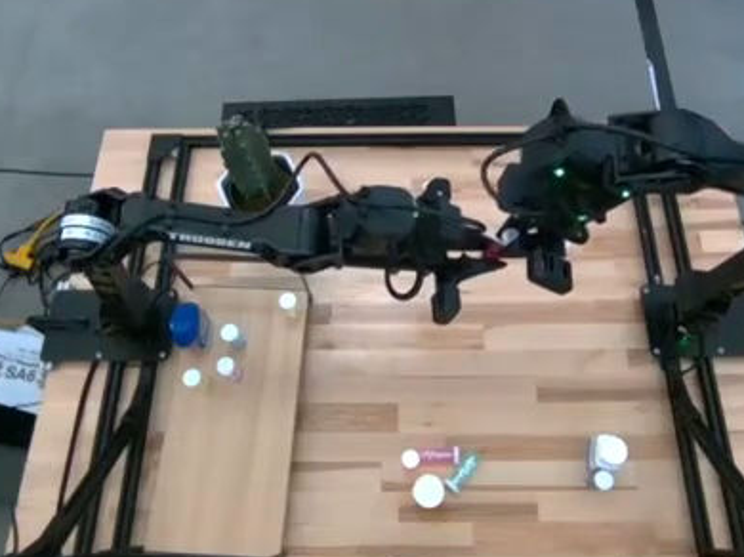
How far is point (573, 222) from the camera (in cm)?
66.4
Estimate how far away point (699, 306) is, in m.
0.882
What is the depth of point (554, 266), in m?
0.651
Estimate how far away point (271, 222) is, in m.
0.700
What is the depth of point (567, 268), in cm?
66.3
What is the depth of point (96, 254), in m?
0.659
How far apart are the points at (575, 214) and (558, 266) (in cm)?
5.8
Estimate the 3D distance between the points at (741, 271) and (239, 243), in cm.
64.3
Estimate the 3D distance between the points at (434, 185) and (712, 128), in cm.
33.1
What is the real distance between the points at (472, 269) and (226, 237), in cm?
30.4
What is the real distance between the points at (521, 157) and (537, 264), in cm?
15.6
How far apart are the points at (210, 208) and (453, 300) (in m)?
0.294
